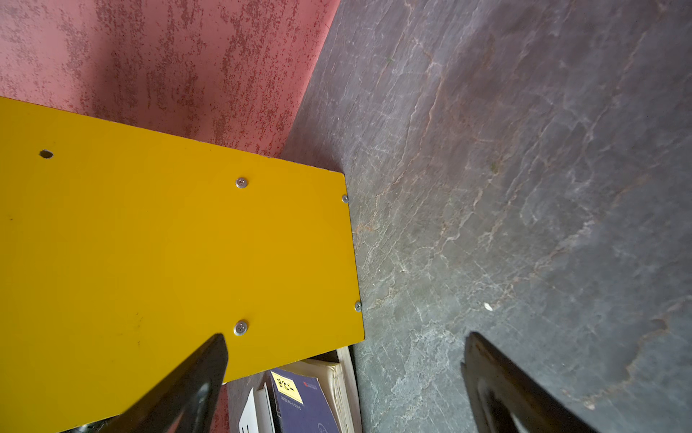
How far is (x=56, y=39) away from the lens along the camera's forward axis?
1.062 ft

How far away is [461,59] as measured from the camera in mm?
214

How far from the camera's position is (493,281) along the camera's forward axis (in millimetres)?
181

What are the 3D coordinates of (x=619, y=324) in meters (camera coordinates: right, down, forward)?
(0.149, 0.057, 0.130)

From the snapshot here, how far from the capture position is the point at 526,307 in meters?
0.164

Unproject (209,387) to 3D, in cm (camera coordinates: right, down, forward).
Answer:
(-4.6, 5.7, 8.4)

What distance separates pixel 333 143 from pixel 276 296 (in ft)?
0.740

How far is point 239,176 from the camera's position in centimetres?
25.0

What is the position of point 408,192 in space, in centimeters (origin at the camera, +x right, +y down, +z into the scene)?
(6.8, -1.7, 24.9)

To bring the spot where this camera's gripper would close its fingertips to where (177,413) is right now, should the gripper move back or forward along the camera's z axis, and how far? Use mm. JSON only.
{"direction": "back", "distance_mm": 26}

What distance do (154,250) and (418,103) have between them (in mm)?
267

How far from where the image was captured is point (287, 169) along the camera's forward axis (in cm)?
28.7

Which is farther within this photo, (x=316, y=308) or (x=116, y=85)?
(x=116, y=85)

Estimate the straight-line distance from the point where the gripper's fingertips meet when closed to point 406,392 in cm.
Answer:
18.9

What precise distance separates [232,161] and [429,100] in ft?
0.674

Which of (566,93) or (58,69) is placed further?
(58,69)

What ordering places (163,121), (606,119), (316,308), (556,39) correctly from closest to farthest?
(606,119), (556,39), (316,308), (163,121)

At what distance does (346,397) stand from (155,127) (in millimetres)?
508

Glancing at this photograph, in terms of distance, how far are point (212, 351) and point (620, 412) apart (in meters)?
0.203

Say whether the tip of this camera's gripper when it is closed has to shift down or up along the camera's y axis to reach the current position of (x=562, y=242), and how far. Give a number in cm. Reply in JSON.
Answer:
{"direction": "up", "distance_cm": 3.2}

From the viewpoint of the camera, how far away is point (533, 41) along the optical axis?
0.172 m

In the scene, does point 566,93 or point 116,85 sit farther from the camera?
point 116,85

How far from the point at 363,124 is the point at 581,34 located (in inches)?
8.11

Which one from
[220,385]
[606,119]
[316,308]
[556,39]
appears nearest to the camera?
[220,385]

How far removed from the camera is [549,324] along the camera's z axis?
153mm

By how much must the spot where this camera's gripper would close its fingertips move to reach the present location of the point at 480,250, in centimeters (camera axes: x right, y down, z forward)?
(10.9, -2.2, 9.5)

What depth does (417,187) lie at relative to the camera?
0.242m
